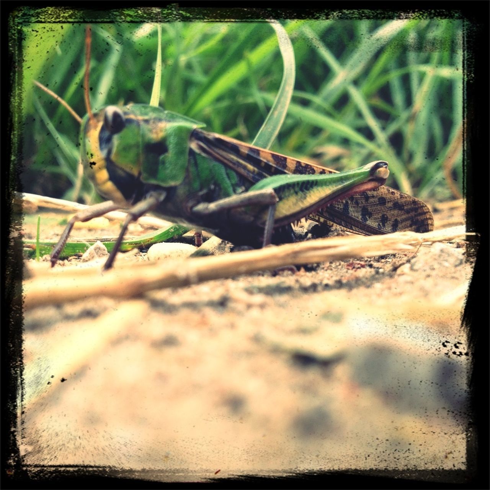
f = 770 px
Query: Along the viewing direction, how far away is the thin dry stick near <218, 267>? (Unit: cm)
Result: roughly 10.2 centimetres
Query: Depth estimate for the small pebble near <170, 251>, please. (Unit: cm)
Result: roughly 12.3 centimetres
Query: how long is the grasshopper near <224, 181>
(Unit: cm)
Result: roughly 5.0 centimetres
Query: I'm trying to figure out if the green grass blade near <282, 93> or the grasshopper near <224, 181> is closer to the camera. Which?
Result: the grasshopper
